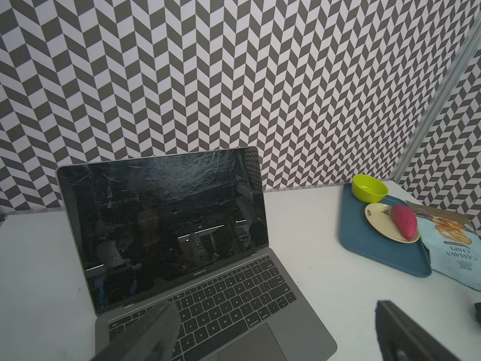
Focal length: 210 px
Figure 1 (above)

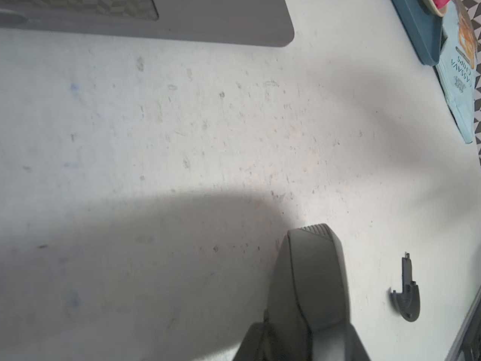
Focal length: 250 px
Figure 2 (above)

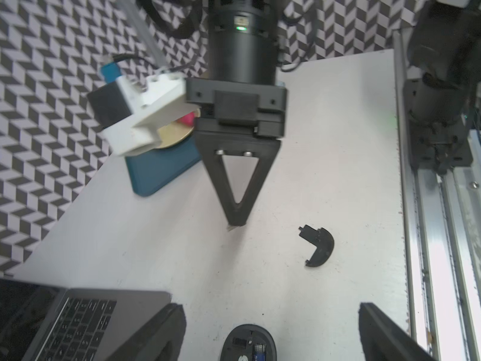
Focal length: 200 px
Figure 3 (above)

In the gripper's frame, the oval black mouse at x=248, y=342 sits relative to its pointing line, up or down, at 15.5 centimeters down.
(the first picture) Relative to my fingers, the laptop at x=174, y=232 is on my left.
